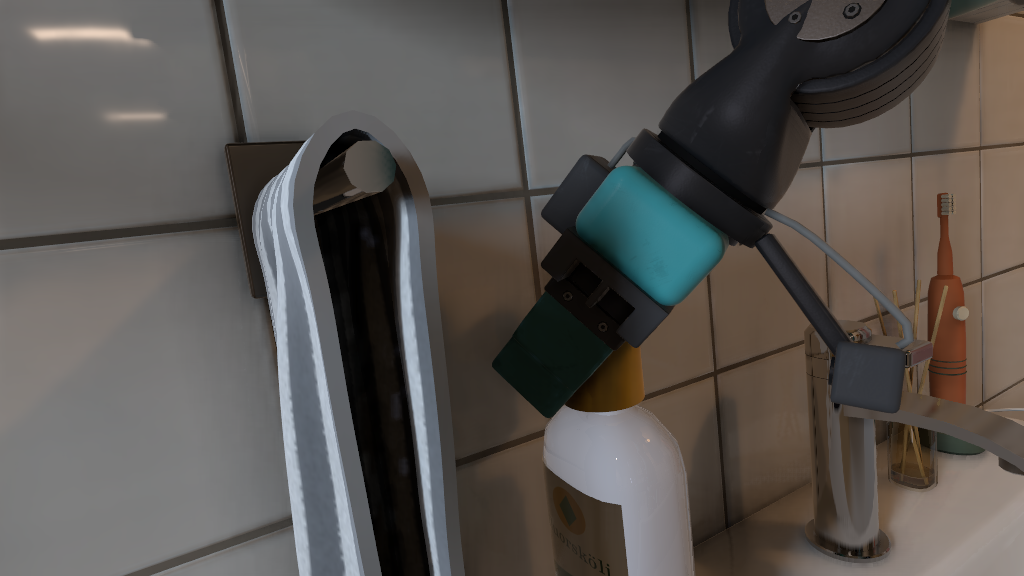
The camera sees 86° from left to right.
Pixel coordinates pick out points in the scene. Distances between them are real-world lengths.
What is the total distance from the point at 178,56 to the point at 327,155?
0.125 metres

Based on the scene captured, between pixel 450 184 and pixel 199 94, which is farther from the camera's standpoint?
pixel 450 184

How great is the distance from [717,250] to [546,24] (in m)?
0.202

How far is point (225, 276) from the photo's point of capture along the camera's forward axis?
25.3 cm

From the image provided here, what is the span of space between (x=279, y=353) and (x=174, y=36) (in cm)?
16.7

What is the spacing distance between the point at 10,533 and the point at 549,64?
0.343 m

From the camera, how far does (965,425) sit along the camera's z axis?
12.34 inches

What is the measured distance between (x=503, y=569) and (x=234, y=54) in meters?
0.316

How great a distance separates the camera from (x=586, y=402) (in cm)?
25.9

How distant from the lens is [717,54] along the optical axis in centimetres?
40.2

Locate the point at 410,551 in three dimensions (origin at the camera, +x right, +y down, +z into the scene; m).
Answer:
(-0.039, 0.100, 0.209)

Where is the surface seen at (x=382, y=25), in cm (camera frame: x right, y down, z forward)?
(-6.7, -13.5, 28.2)

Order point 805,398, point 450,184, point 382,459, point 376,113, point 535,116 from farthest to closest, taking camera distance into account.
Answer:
point 805,398 → point 535,116 → point 450,184 → point 376,113 → point 382,459

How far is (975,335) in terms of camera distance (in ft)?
2.078

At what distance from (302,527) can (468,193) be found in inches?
7.71

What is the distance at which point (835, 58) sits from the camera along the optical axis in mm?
183

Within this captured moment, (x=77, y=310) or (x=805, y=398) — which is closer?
(x=77, y=310)

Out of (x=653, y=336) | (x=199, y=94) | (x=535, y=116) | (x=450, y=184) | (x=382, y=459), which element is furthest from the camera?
(x=653, y=336)

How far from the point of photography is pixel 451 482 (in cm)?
15.1

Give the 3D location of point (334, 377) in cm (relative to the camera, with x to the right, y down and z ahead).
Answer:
(-4.5, 2.3, 13.9)

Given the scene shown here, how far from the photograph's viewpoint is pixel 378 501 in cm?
25.3

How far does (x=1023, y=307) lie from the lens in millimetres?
696

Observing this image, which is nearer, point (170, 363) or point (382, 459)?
point (382, 459)
